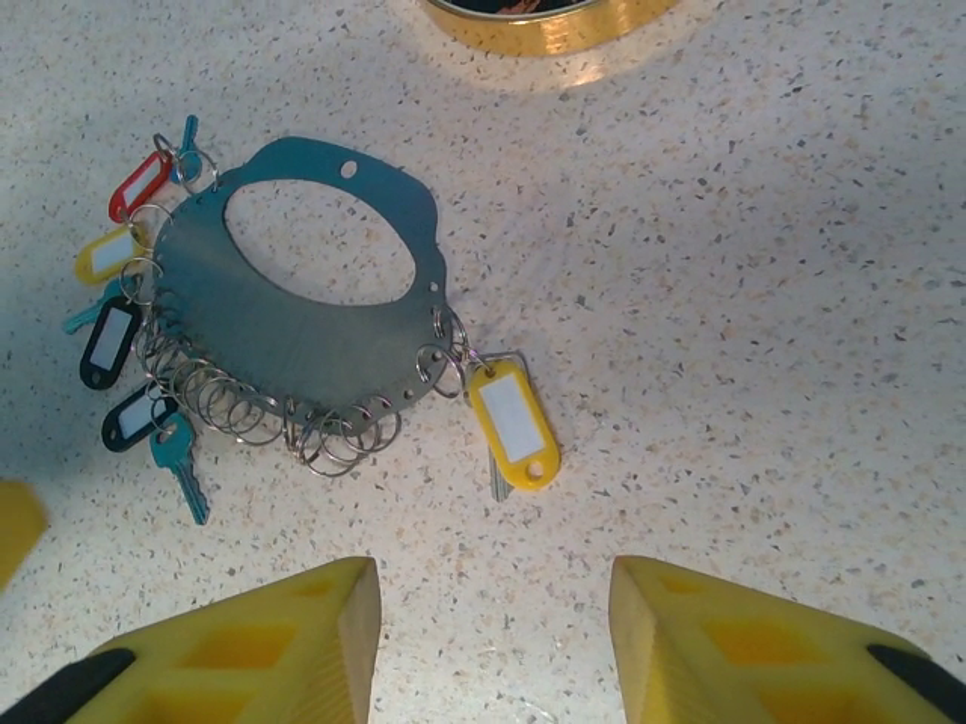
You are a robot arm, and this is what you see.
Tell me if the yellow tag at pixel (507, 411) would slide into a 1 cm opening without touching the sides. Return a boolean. false
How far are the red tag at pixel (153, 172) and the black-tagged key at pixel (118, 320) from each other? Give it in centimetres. ~8.0 cm
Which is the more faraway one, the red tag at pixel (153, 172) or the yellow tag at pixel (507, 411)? the red tag
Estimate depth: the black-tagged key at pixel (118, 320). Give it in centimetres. ~29.4 cm
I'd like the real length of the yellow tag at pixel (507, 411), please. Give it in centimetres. ~4.8 cm
